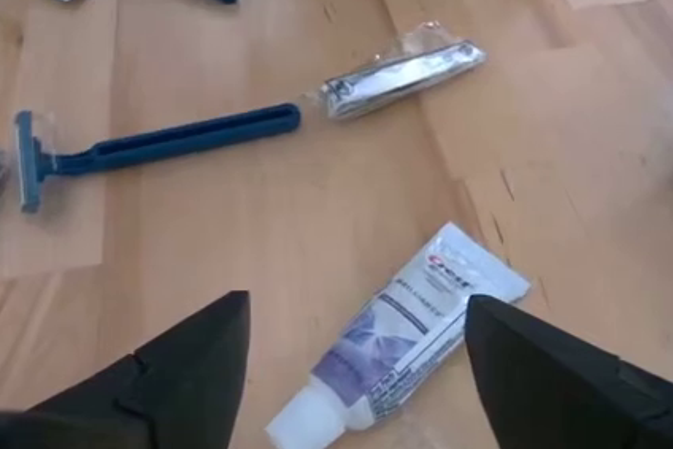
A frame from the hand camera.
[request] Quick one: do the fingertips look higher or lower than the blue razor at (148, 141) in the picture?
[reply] Lower
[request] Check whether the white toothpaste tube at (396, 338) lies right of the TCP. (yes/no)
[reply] Yes
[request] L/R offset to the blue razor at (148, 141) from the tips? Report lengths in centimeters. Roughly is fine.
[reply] 8 cm left
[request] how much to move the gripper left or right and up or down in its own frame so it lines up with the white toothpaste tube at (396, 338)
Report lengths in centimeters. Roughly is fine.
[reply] 1 cm right, then 3 cm down
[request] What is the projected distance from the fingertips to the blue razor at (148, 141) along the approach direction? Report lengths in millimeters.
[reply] 114 mm
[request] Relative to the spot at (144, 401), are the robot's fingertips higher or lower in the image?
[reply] Higher
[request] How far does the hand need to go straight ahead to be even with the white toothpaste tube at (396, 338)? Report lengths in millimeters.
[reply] 37 mm
